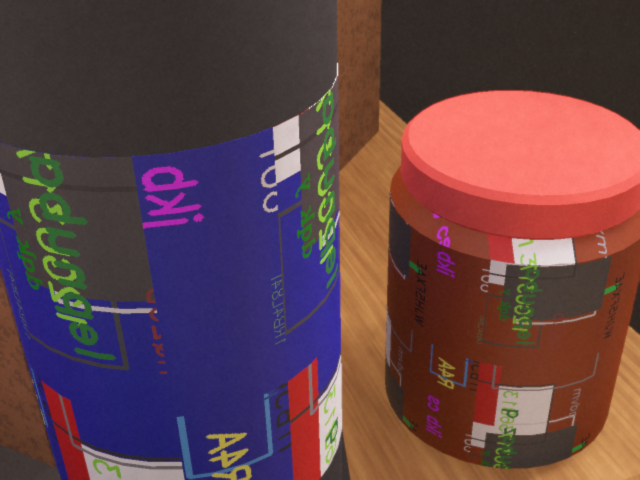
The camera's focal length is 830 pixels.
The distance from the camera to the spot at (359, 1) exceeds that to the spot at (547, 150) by 194 mm.
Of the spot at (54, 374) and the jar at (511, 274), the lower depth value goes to the spot at (54, 374).
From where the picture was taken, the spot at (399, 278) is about 276 mm away.
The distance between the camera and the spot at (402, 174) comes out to 267 mm.
